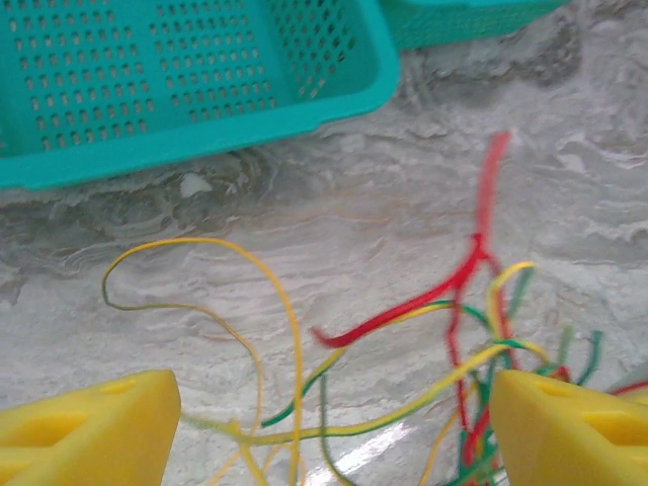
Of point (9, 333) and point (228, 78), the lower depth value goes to point (9, 333).
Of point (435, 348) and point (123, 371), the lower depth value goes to point (123, 371).
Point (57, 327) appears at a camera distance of 9.9 inches.
